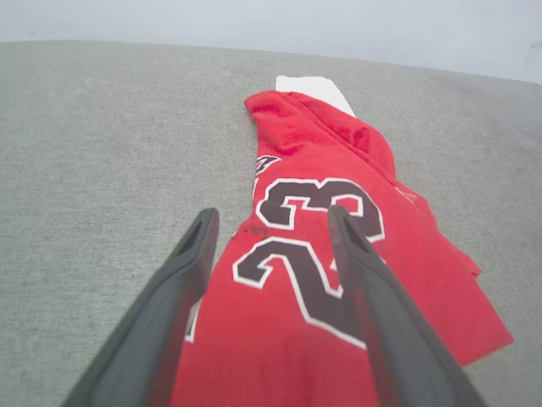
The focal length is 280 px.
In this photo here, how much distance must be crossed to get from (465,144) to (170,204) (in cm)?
32.1

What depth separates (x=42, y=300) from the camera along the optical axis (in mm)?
175

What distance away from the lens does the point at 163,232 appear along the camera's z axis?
0.20m

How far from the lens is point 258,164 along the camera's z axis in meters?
0.24

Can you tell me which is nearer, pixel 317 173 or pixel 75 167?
pixel 317 173

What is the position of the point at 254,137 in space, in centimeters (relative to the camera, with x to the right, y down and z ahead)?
(-1.6, -6.4, 27.0)

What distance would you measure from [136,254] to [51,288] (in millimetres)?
53

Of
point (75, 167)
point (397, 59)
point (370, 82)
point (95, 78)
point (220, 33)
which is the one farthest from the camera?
point (397, 59)

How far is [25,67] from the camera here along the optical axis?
1.064 ft

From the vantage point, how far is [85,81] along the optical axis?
30.9cm

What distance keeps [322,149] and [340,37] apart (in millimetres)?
488

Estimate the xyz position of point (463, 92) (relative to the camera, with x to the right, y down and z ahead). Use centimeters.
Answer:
(29.1, -16.8, 39.3)

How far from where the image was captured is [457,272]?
0.16m

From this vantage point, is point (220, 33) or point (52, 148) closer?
point (52, 148)

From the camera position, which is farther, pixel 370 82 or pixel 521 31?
pixel 521 31

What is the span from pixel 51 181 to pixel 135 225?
83mm

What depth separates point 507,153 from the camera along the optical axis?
30.4 centimetres

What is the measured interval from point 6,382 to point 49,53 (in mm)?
377

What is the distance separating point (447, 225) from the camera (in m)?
0.23

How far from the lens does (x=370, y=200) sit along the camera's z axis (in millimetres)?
177

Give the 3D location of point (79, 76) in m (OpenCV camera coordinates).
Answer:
(-0.219, -0.145, 0.316)

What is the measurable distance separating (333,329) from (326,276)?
0.03 metres

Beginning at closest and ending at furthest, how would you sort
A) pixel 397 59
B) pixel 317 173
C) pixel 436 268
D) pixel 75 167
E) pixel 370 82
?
1. pixel 436 268
2. pixel 317 173
3. pixel 75 167
4. pixel 370 82
5. pixel 397 59
